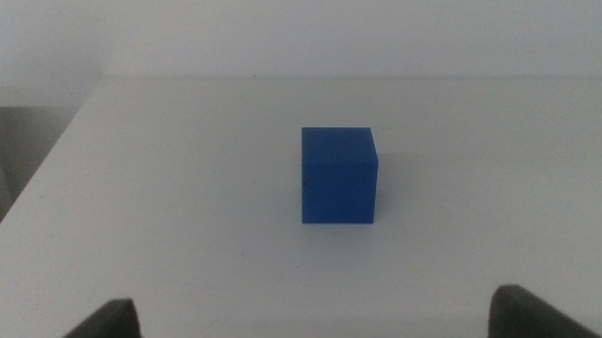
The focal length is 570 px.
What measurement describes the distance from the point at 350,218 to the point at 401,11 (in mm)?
291

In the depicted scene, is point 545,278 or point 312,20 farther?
point 312,20

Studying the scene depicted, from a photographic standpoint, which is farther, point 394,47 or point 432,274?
point 394,47

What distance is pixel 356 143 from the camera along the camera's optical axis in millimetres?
390

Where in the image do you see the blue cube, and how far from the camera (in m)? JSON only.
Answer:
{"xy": [340, 175], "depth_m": 0.372}

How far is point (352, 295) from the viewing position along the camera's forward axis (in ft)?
1.112

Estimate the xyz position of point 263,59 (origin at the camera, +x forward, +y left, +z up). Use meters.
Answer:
(0.622, 0.041, 0.118)

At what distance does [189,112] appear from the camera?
55.6 centimetres

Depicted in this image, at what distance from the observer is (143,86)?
2.013 ft

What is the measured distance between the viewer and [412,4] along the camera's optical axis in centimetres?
59.5

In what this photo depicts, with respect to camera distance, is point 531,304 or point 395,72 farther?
point 395,72

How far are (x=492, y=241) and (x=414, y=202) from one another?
65 millimetres

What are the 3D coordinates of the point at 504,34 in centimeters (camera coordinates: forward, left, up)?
(61.1, -21.4, 14.2)

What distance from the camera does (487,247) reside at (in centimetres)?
37.8

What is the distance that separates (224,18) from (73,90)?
7.41 inches

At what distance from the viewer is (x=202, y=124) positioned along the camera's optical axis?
534mm

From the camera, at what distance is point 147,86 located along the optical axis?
61.4 centimetres

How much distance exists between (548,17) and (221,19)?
0.339 meters
